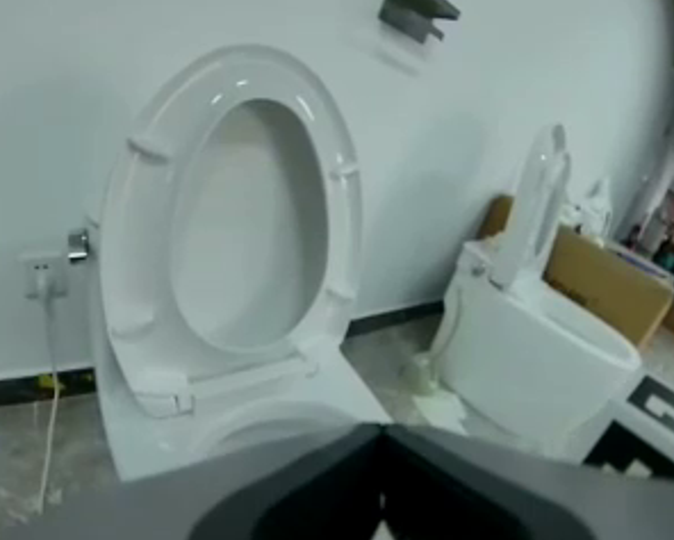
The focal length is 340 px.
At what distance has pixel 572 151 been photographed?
1711 millimetres

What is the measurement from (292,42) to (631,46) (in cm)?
248.3

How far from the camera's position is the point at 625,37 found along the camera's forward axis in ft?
4.76

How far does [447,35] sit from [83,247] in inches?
39.90

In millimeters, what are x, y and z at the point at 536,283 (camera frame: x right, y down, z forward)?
(747, 55, 1160)

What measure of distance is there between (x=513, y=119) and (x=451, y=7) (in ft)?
2.26

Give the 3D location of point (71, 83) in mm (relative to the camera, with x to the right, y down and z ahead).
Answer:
(-465, -316, 473)

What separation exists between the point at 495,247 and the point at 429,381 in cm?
51.4

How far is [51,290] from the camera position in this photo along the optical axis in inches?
23.99

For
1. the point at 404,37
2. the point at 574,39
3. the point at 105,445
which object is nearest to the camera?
the point at 105,445

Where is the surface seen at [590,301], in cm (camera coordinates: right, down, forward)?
(96.5, 12.8, 110.4)

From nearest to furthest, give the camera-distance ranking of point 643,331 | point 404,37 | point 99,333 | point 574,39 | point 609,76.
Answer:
1. point 99,333
2. point 404,37
3. point 643,331
4. point 574,39
5. point 609,76

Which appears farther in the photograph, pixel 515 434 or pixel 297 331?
pixel 515 434

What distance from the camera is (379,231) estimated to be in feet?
3.66

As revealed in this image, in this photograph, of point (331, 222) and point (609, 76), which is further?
point (609, 76)

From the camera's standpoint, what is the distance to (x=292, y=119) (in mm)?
413

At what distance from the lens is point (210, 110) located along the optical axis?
1.126 feet

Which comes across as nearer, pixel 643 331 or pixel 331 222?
pixel 331 222

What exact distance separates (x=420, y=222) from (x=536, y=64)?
0.83 meters

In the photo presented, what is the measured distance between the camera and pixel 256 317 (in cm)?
50.9

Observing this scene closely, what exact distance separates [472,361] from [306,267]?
33.11 inches

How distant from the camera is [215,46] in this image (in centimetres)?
57.4

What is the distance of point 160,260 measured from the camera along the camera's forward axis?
0.36 meters
